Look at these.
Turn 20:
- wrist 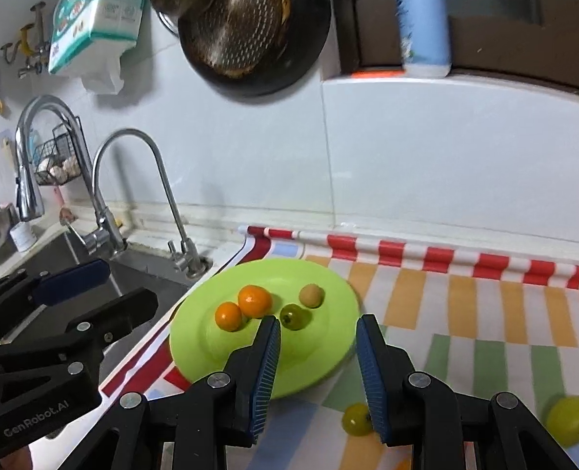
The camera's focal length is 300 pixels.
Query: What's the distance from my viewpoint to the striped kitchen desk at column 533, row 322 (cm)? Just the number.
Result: 25.4
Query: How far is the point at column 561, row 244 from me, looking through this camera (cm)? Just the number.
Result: 27.8
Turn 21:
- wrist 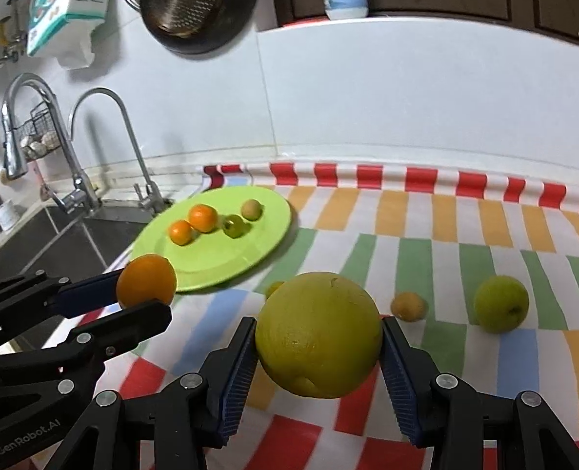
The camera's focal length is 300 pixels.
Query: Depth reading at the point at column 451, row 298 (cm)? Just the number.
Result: 24.4
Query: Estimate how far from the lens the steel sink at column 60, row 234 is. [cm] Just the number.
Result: 58.2
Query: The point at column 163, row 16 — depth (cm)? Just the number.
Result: 34.2
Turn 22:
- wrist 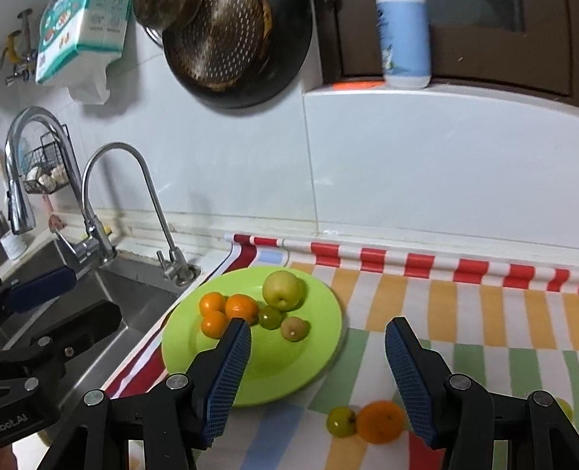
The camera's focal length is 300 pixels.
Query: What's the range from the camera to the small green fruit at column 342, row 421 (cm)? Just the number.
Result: 21.6
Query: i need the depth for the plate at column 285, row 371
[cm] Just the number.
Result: 28.5
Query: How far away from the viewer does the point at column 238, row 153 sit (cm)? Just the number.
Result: 43.7
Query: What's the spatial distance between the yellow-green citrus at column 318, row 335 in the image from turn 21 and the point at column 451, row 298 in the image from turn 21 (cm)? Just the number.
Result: 20.8
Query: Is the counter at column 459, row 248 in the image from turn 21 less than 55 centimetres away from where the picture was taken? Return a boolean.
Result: True
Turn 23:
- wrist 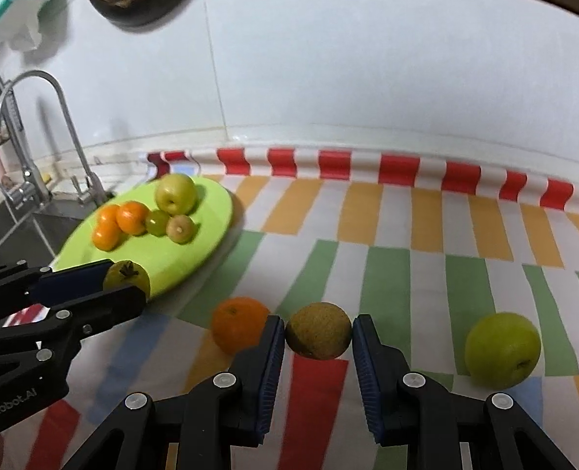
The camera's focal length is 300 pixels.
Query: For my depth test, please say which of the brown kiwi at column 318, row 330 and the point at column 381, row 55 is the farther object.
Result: point at column 381, row 55
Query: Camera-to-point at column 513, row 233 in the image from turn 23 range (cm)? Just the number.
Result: 24.4
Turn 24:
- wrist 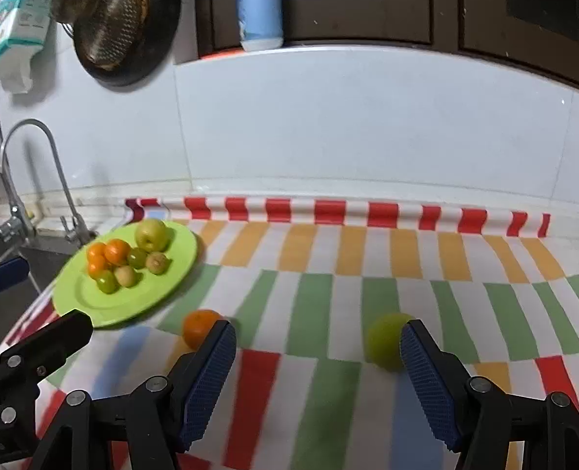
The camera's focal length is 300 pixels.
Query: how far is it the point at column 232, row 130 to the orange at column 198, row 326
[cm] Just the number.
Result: 28.4
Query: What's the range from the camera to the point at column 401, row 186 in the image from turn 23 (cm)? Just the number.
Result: 33.0
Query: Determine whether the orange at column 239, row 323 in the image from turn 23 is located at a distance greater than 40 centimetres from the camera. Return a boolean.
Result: False
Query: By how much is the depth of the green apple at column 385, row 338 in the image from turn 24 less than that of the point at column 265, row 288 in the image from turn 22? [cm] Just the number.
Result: 15.3
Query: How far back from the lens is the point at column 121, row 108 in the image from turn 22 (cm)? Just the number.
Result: 48.6
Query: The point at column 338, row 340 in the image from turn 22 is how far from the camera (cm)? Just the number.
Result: 30.0
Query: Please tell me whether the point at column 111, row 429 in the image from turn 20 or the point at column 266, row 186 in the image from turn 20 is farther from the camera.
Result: point at column 266, row 186 in the image from turn 20
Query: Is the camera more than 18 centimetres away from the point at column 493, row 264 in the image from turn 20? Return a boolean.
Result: True
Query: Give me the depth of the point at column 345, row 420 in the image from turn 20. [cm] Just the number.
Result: 20.6
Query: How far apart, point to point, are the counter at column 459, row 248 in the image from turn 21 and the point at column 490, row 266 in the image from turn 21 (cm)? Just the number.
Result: 4.3
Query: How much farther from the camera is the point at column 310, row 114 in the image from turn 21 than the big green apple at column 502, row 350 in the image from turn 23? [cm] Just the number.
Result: 29.5
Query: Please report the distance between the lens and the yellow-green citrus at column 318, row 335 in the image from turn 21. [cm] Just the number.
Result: 9.3
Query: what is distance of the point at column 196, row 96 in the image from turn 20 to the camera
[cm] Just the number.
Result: 42.6
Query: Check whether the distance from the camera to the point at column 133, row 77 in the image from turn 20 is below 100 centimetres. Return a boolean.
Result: True
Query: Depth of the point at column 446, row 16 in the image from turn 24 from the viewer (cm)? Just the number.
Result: 30.6
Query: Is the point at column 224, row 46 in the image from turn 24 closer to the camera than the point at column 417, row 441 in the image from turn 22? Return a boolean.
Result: False
